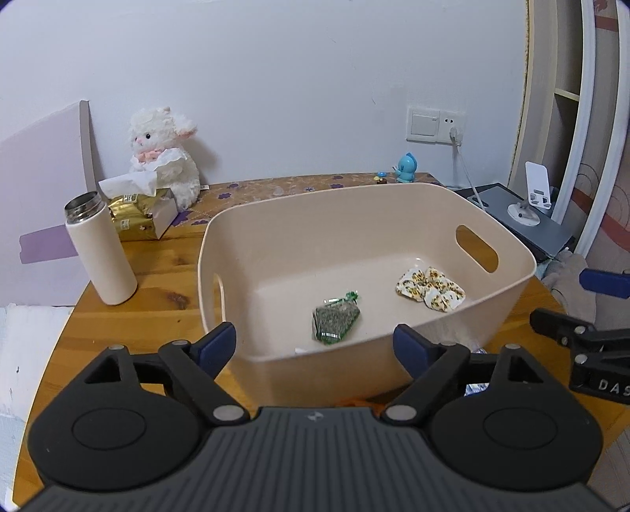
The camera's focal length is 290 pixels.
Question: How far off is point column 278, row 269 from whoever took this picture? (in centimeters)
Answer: 36.7 cm

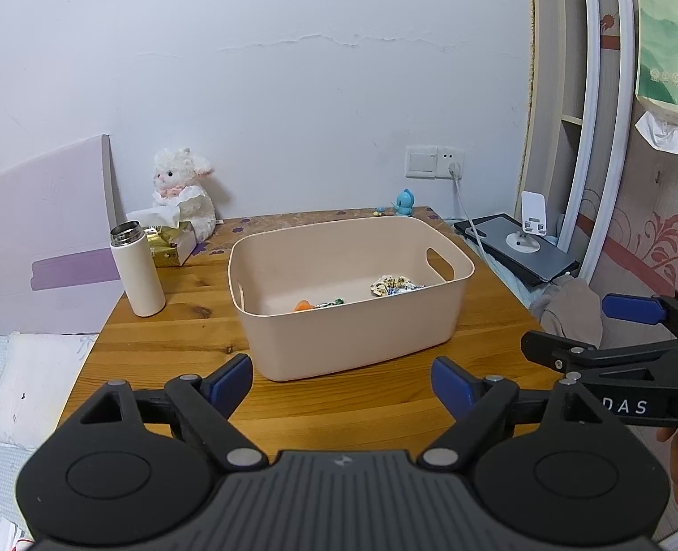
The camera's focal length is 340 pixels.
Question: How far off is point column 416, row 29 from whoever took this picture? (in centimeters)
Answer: 64.7 cm

